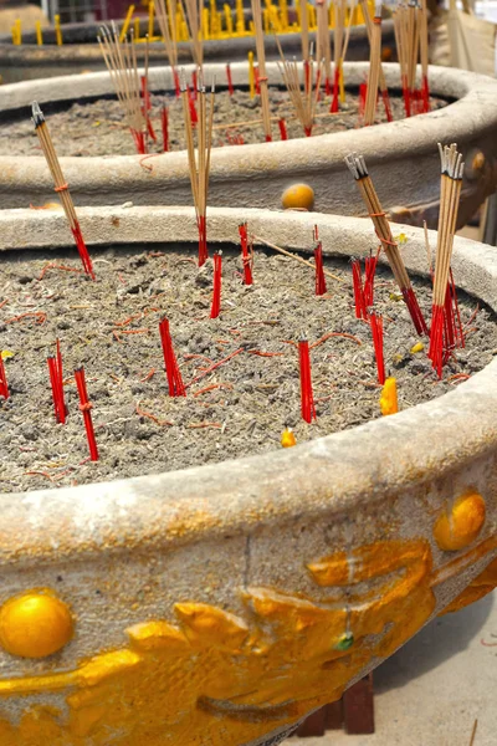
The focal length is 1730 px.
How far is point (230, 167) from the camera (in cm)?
237.2
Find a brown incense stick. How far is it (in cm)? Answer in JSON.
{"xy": [201, 154], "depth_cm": 209.9}
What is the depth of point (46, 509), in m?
1.338
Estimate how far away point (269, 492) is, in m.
1.356
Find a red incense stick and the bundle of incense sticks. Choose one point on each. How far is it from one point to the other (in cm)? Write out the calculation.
Red incense stick: pixel (86, 413), depth ≈ 162.3 cm
Bundle of incense sticks: pixel (446, 255), depth ≈ 171.9 cm
Difference across the image ≈ 38.2 cm
Depth difference = 171.9 - 162.3 = 9.6 cm
Straight-line distance = √(difference across the image² + depth difference²) = √(38.2² + 9.6²) = 39.4 cm
